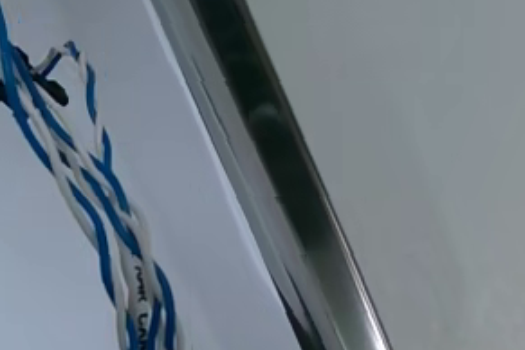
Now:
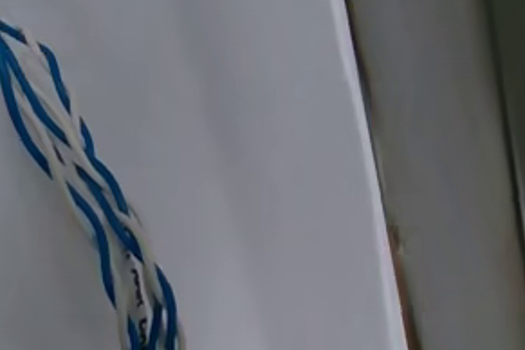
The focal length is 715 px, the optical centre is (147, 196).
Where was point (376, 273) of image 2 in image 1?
[218, 178]
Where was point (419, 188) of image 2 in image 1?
[221, 119]
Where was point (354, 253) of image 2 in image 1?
[201, 166]
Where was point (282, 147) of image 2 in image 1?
[141, 106]
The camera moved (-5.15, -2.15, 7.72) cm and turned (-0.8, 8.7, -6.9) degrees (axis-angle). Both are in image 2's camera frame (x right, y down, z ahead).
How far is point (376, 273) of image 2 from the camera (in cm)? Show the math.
Same point in image 1: (218, 178)
Lens distortion: small
With the camera's turn undone = (218, 178) rotated by (0.8, -8.7, 6.9) degrees = (112, 170)
Shift in x = 112 − 376 = -264 px
Pixels from centre = 112 − 147 = -35 px
Depth = (focal length × move right − pixels from centre × move ahead) / shift = (715 × (-5.15) − (-35) × 7.72) / (-264) = (-3682.25 − (-270.2)) / (-264) = -3412.05 / (-264) = 12.9 cm
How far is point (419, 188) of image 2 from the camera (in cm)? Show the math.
Same point in image 1: (221, 119)
Lens distortion: small
With the camera's turn undone = (221, 119) rotated by (0.8, -8.7, 6.9) degrees = (122, 112)
Shift in x = 122 − 419 = -297 px
Pixels from centre = 122 − 147 = -25 px
Depth = (focal length × move right − pixels from centre × move ahead) / shift = (715 × (-5.15) − (-25) × 7.72) / (-297) = (-3682.25 − (-193)) / (-297) = -3489.25 / (-297) = 11.7 cm
